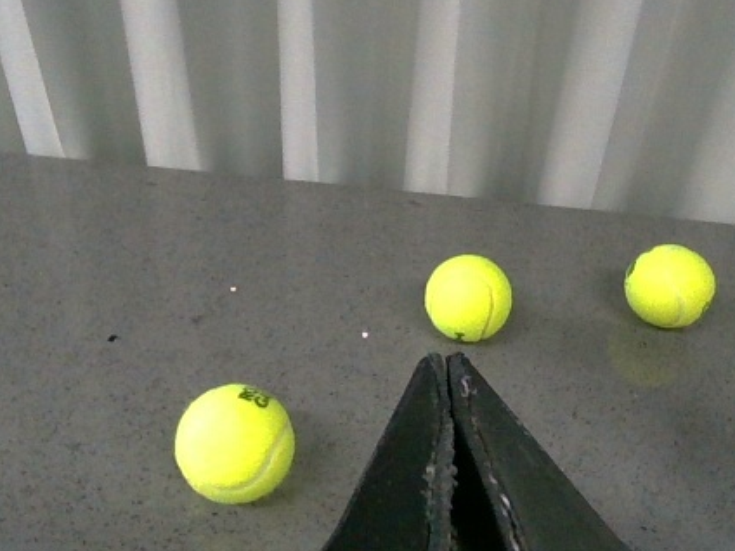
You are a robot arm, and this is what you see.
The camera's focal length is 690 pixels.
- Along the viewing direction, how far away is point (633,123)? Reply in plain English.
- Point (633,123) lies at roughly 0.676 m from the camera.
- What distance is there between point (321,302) and point (633,123)? Reply in plain English.
- The real-world distance between point (321,302) and point (633,123) is approximately 0.362 m.
- Figure out the depth difference between point (643,146) and the closer point (321,302)
Reply in plain English.
- Relative to point (321,302), point (643,146) is further back by 0.126 m.
- Depth to point (333,399), please. Reply in plain English.
- Point (333,399) appears at a camera distance of 0.480 m.
- Tell me the distance from the viewpoint to point (425,328). Reply in plain English.
- Point (425,328) lies at roughly 0.552 m from the camera.
- Which is closest to the camera between point (370,167) and point (507,465)? Reply in plain English.
- Between point (507,465) and point (370,167), the nearer to the camera turns out to be point (507,465).
- Judging from the image, how far is point (425,328) from point (507,465)? Reply in plain English.
- distance from point (425,328) to point (507,465) is roughly 0.477 m
